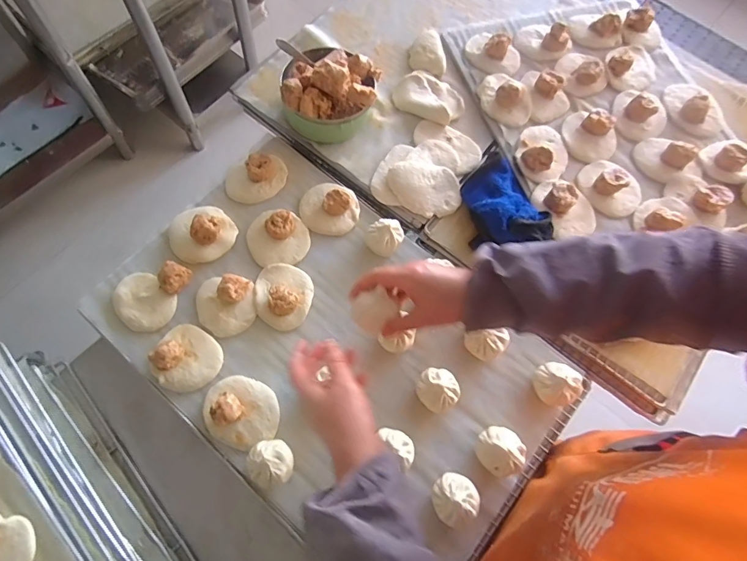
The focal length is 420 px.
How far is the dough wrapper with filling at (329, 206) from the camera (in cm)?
63.9
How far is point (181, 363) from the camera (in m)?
0.532
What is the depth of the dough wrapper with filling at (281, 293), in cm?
59.3
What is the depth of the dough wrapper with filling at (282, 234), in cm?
62.1
